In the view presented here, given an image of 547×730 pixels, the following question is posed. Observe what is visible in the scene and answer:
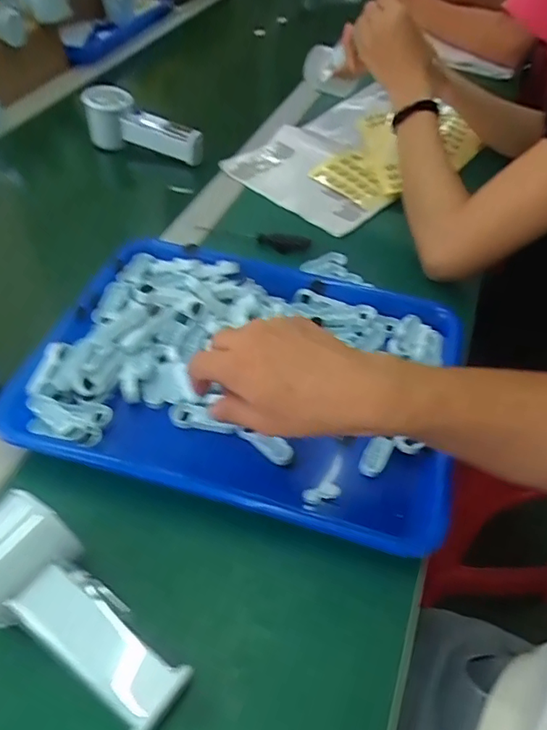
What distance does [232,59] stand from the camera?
1326mm

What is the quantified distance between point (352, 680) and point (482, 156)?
69.9cm

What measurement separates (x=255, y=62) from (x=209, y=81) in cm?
16.6

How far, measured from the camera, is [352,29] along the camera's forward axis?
1.953 ft

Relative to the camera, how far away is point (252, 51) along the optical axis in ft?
4.179

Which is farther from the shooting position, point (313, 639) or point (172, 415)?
point (172, 415)

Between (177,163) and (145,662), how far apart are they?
558mm

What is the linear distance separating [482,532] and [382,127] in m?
0.698

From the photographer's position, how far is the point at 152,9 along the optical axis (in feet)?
3.030

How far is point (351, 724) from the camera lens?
300 millimetres

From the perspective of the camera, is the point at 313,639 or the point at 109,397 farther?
the point at 109,397

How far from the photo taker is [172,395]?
1.398 ft

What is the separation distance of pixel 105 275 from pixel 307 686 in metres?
0.360

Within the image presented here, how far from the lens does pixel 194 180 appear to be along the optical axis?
670mm

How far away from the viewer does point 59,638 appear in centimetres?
29.2

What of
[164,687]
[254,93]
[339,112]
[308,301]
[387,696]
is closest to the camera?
[164,687]

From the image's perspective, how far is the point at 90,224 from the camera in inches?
40.47

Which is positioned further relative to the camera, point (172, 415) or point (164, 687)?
point (172, 415)

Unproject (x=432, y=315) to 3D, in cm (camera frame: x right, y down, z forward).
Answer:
(14.7, -4.5, 48.3)

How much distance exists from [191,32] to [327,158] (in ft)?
2.740

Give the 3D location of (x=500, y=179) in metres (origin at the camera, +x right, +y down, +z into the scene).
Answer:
(0.201, -0.165, 0.466)

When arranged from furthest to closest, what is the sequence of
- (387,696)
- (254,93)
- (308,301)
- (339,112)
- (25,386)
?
(254,93)
(339,112)
(308,301)
(25,386)
(387,696)

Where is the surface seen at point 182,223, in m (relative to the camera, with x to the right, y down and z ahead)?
(-0.127, -0.197, 0.742)
